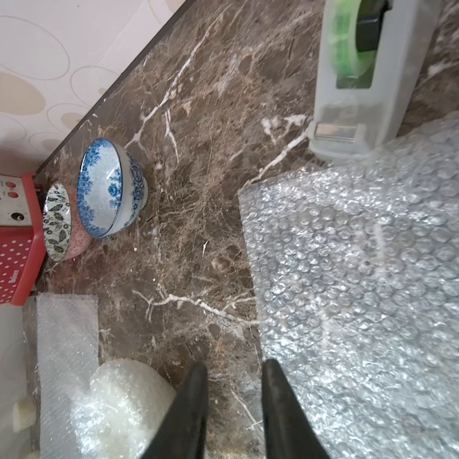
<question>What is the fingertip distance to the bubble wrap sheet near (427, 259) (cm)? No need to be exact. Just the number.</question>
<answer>14</answer>
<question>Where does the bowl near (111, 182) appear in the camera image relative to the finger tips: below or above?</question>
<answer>above</answer>
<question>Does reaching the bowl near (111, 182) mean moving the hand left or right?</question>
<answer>left</answer>
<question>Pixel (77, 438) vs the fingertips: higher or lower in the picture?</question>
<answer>lower</answer>
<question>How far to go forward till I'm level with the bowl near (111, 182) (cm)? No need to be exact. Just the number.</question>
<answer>29</answer>
